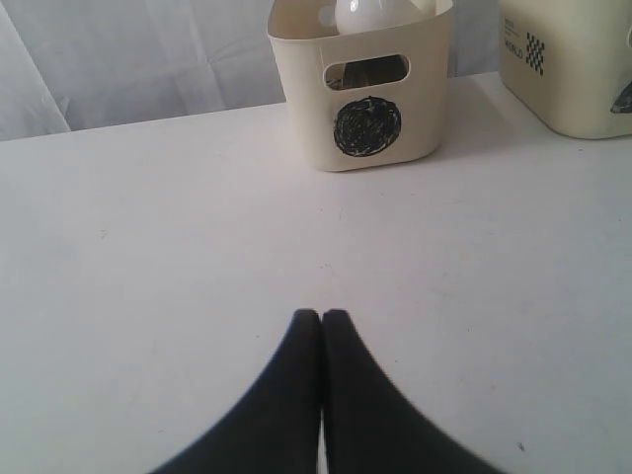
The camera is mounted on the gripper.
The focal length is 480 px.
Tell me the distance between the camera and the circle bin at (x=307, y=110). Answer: roughly 46.6 centimeters
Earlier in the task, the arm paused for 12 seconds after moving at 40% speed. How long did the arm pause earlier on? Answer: The arm paused for 12 seconds.
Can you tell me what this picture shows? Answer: A mostly empty pale tabletop is seen from above a dark pointed gripper, with two cream-coloured bins standing at the far side, one of them holding a rounded white object.
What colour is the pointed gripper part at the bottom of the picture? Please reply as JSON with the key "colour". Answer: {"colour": "black"}
